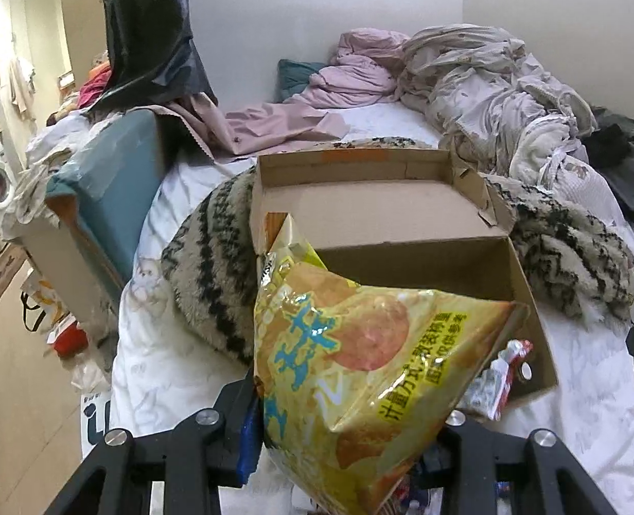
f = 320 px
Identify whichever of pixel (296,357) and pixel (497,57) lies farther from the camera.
Pixel (497,57).
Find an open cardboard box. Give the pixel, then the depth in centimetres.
(379,205), 38 cm
